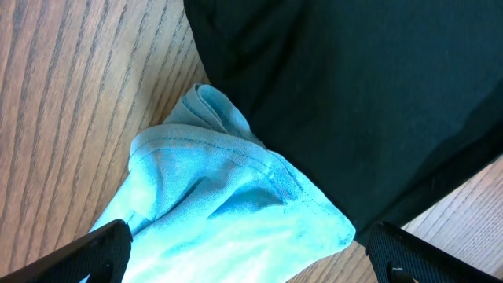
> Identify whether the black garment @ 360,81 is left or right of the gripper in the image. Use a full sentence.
To line up with the black garment @ 360,81, the gripper must shift right.
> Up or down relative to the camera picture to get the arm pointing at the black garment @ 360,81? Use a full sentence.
In the camera picture, the jaws need to travel toward the black garment @ 360,81 by going up.
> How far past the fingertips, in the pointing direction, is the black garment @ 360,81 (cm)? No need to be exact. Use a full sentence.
The along-axis distance from the fingertips to the black garment @ 360,81 works out to 10 cm.
